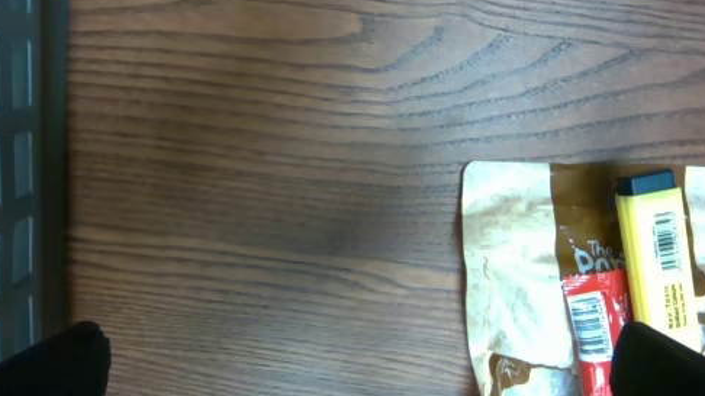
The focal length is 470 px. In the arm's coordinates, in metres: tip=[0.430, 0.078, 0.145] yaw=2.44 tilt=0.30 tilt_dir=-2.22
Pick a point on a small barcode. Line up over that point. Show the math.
Small barcode: at (665, 219)
Spot straight below the gripper: (353, 200)
Error right in the image ≈ 0.136 m
Error up in the image ≈ 0.002 m
Image right, in the arm's axes = (cos(yaw), sin(yaw)) = (cos(2.44), sin(2.44)) = (-0.764, 0.645)
Image up, in the arm's axes = (-sin(yaw), cos(yaw)) = (-0.645, -0.764)
Move = error right × image right + error up × image up = 0.136 × (-0.764, 0.645) + 0.002 × (-0.645, -0.764) = (-0.105, 0.086) m
New position = tip + move = (0.430, 0.078) + (-0.105, 0.086) = (0.325, 0.164) m
Distance to move = √((-0.105)² + 0.086²) = 0.136 m
Lined up before moving (within 0.02 m)? 0.136 ≥ 0.02, so no
